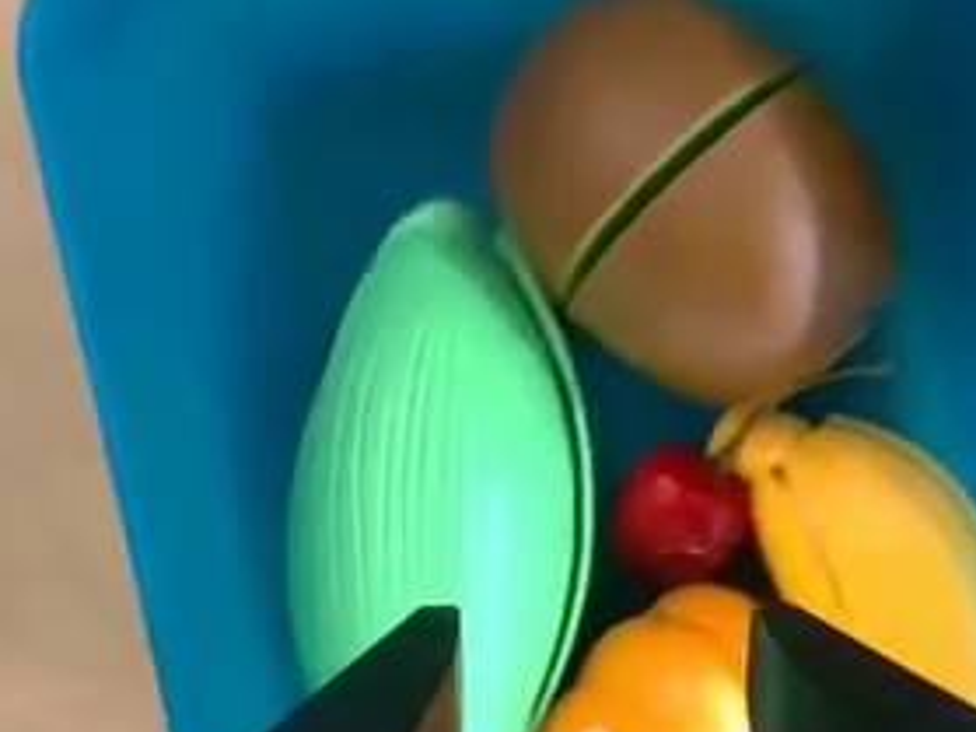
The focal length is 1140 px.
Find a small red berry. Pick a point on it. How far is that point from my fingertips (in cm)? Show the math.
Where the fingertips would meet: at (624, 651), depth ≈ 10.9 cm
Small red berry: at (673, 509), depth ≈ 18.4 cm
Forward = object depth - fingertip depth = 18.4 - 10.9 = 7.5 cm
Right of the fingertips ≈ 1.5 cm
Down from the fingertips ≈ -1.0 cm
Straight-line distance = √(forward² + right² + down²) = √(7.5² + 1.5² + (-1.0)²) = 7.7 cm
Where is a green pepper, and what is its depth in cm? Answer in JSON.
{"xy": [435, 495], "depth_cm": 16.4}
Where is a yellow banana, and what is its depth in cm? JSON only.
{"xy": [890, 541], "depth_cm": 16.9}
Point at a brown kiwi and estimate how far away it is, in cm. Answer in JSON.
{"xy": [697, 176], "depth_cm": 15.0}
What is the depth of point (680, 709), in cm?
17.1
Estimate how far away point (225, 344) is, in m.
0.18
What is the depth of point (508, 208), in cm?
17.0
